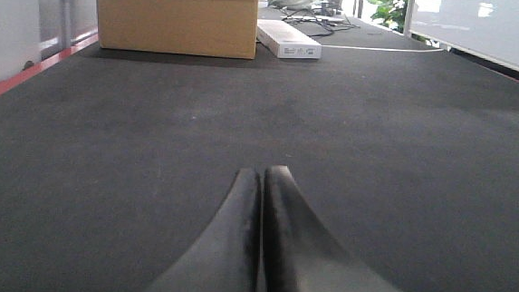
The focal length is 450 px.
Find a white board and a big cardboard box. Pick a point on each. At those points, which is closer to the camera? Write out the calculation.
White board: at (493, 4), depth: about 148.9 cm
Big cardboard box: at (155, 8), depth: about 124.7 cm
Compare the depths: 124.7 < 148.9
Closer to the camera: big cardboard box
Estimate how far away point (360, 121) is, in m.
0.83
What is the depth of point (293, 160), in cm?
64.0
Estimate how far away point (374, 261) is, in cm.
43.0
